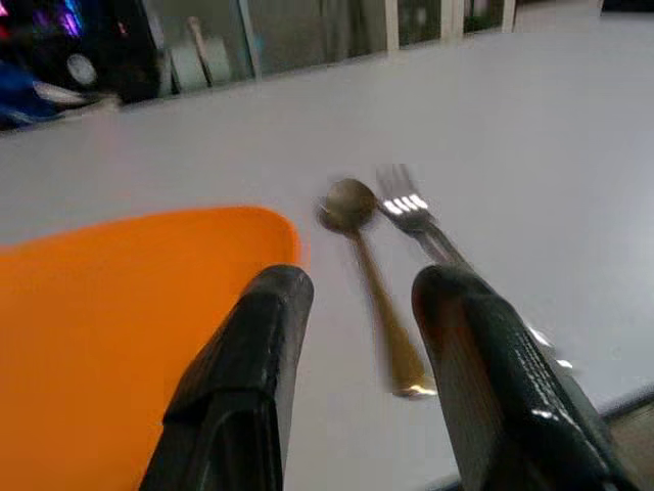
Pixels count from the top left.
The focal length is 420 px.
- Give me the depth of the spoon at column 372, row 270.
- approx. 22.7 cm
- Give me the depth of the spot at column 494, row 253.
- approx. 23.0 cm
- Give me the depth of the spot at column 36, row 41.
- approx. 91.5 cm
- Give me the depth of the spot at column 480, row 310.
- approx. 7.2 cm
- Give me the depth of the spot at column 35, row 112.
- approx. 84.9 cm
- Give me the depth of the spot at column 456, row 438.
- approx. 7.7 cm
